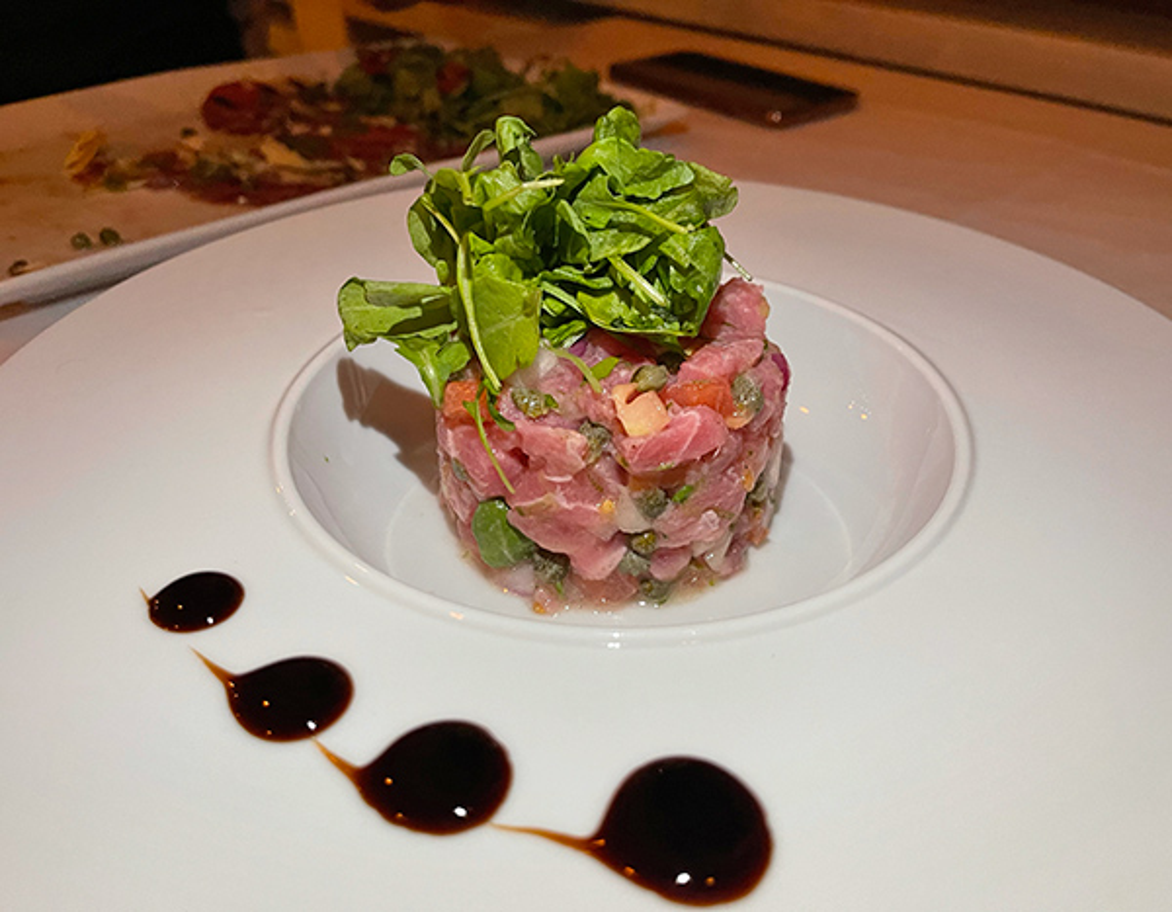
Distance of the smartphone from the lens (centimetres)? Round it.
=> 70cm
